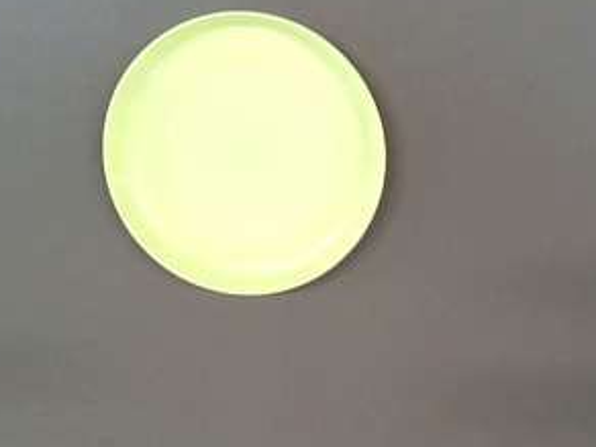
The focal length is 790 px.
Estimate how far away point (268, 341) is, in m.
0.566
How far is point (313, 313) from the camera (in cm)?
56.1
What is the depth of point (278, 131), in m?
0.527
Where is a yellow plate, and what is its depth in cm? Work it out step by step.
Pixel: (247, 152)
Opposite edges: (103, 153), (386, 153)
Apparent span = 386 - 103 = 283 px
Physical span ≈ 18.9 cm
Distance = focal length × physical span / apparent span = 790 × 18.9 / 283 = 52.8 cm
